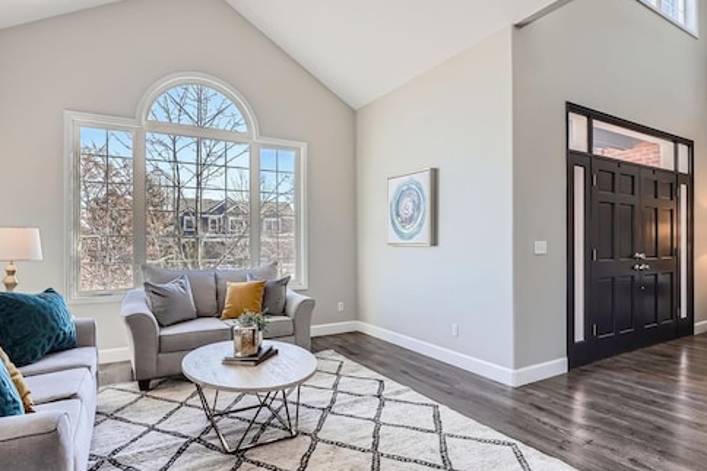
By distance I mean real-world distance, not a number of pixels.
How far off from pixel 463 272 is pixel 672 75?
3819mm

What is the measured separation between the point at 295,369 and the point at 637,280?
392cm

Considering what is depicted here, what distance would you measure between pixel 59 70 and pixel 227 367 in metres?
3.57

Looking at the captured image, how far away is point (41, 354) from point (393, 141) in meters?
3.78

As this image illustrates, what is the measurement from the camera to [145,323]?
3.53m

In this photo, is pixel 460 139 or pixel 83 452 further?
pixel 460 139

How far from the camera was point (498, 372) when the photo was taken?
3.59 metres

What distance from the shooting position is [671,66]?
5.09 metres

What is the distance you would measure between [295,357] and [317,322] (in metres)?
2.69

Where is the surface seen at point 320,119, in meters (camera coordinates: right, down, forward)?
(-0.40, -1.48, 5.64)

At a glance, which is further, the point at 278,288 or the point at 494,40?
the point at 278,288

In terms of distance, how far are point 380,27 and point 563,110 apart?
6.29 feet

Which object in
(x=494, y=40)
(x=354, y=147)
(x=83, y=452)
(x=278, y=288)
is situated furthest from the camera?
(x=354, y=147)

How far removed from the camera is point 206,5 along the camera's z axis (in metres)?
5.05

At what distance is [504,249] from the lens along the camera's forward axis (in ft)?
11.7

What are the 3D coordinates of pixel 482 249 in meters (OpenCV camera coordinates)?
(1.16, 0.13, 3.81)

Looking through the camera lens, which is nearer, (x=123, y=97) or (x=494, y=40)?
(x=494, y=40)

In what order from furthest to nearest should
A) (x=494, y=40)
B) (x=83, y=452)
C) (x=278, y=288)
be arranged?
(x=278, y=288), (x=494, y=40), (x=83, y=452)

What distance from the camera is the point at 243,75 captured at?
5.21 m

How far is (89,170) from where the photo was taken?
453cm

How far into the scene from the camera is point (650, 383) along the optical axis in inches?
135

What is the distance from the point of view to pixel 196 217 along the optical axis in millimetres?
4964

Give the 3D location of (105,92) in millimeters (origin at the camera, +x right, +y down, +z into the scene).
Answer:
(-2443, -1410, 4566)
